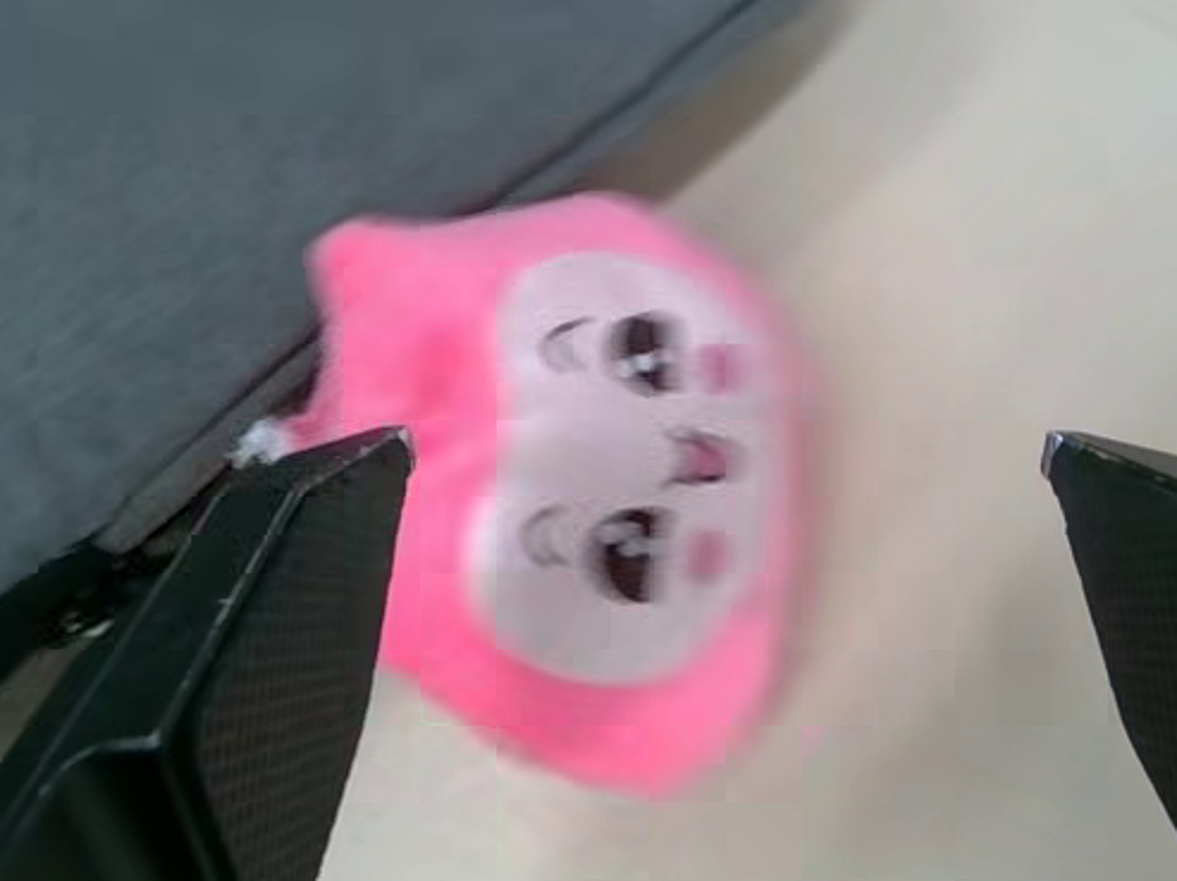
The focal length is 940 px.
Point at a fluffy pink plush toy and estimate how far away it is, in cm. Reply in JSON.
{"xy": [588, 380], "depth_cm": 13.5}
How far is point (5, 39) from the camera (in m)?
0.180
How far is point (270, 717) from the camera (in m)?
0.066
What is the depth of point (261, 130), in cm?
16.8
